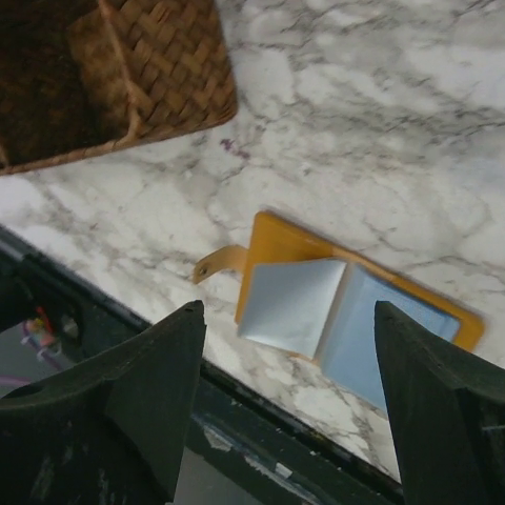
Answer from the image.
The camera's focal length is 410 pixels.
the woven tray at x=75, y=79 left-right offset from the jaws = Left by 6.8 inches
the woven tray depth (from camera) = 12.7 inches
